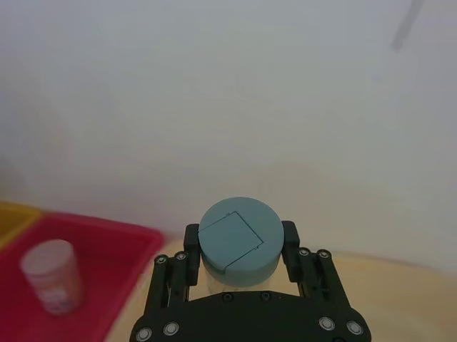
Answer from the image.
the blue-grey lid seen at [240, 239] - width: 4.7cm
